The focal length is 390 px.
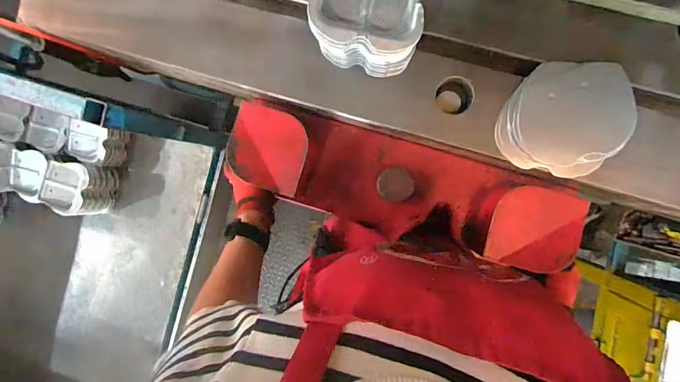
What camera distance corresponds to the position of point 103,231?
42.32 inches

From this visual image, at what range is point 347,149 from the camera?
65.4 centimetres

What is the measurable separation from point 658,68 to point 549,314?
1.404ft

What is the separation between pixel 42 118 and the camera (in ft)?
3.106

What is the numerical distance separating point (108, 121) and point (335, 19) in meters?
0.419

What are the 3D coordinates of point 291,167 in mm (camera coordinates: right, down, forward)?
(-72, -35, 590)

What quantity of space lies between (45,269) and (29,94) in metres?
0.703

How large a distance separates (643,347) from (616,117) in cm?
50.4

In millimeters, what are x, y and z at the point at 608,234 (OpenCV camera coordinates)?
(529, 87, 778)

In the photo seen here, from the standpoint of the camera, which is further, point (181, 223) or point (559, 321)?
point (181, 223)

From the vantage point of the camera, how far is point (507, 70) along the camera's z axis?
55.7cm

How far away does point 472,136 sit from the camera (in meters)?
0.591

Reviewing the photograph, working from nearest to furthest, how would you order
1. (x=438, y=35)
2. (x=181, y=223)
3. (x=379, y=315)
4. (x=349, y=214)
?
(x=379, y=315) → (x=438, y=35) → (x=349, y=214) → (x=181, y=223)

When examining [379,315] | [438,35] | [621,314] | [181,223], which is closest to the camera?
[379,315]

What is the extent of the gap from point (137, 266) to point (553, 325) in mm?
1032

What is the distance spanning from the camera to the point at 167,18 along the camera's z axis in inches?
24.19

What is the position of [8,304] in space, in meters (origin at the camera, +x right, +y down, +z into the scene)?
(-0.930, 0.320, 1.105)

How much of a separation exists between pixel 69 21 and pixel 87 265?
683 millimetres

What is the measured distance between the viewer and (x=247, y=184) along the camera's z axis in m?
0.592

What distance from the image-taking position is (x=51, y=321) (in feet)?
3.655

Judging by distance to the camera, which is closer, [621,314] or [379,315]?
[379,315]

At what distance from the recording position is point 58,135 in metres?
0.945
